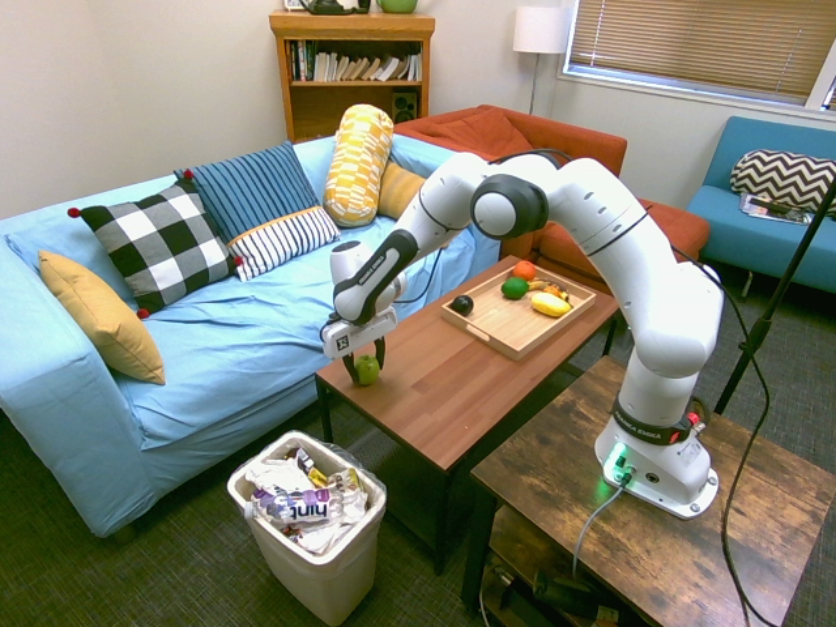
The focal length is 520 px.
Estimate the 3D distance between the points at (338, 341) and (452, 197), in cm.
46.8
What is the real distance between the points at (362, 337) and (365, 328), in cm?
2.3
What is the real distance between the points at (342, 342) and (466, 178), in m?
0.51
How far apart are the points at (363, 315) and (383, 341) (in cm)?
26.2
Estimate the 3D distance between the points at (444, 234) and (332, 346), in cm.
40.7
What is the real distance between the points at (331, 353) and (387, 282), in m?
0.29
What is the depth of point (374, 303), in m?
1.03
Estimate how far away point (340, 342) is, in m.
1.20
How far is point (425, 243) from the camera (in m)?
0.95
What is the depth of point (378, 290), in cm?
101.0
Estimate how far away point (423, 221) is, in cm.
94.1
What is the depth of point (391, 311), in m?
1.27
